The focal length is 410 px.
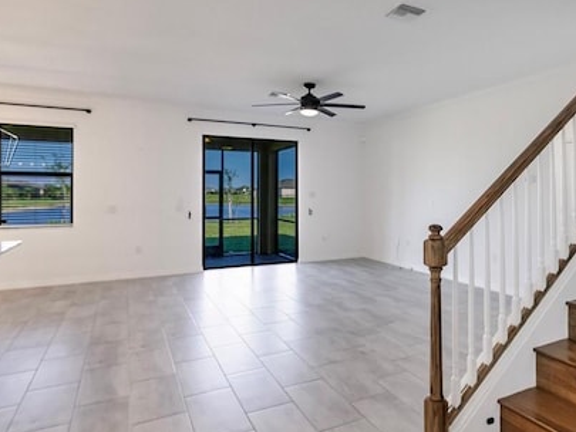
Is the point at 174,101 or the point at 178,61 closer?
the point at 178,61

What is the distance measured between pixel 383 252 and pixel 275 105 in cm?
332

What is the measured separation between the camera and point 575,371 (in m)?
1.62

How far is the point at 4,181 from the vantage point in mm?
6222

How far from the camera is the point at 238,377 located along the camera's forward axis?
3.02 m

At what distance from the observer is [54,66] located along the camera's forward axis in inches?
196

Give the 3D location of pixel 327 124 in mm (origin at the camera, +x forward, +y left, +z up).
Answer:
(7747, -798, 1766)

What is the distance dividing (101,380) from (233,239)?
5310mm

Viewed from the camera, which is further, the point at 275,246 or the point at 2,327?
the point at 275,246

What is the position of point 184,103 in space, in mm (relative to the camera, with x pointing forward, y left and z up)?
(6708, 1569, 1791)

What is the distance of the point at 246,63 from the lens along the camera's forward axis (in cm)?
450

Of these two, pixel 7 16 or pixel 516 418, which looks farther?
pixel 7 16

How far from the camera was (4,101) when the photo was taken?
241 inches

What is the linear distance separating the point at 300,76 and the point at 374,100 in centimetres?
161

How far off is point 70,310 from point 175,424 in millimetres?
3081

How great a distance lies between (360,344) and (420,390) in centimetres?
88

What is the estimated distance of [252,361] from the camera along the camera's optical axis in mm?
3273

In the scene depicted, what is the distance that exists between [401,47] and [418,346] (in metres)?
2.77

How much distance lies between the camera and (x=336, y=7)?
3.06 meters

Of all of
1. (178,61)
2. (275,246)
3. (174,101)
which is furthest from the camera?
(275,246)

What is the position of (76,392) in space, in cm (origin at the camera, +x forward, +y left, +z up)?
(297, 133, -113)

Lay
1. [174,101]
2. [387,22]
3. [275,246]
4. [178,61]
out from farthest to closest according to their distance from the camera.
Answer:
[275,246] > [174,101] > [178,61] > [387,22]

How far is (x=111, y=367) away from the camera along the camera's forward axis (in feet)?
11.0
